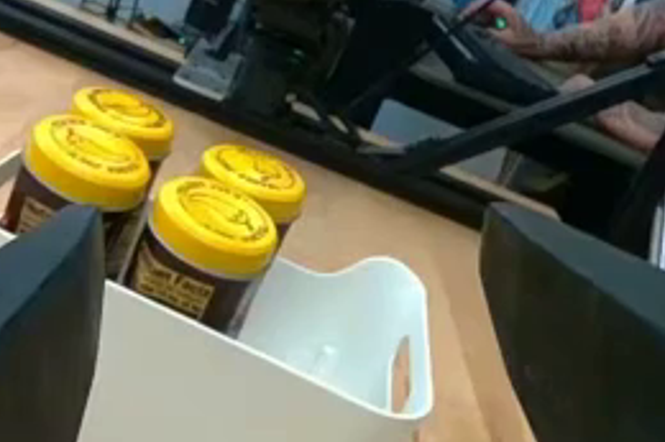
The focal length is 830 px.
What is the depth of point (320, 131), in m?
0.797
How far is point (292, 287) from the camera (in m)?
0.425
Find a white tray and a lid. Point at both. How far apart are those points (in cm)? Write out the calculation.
White tray: at (246, 427), depth ≈ 29.9 cm
Lid: at (213, 226), depth ≈ 29.8 cm
Difference across the image ≈ 7.4 cm
Depth difference = 29.9 - 29.8 = 0.1 cm
Distance = √(difference across the image² + depth difference²) = √(7.4² + 0.1²) = 7.4 cm
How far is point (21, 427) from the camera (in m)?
0.075
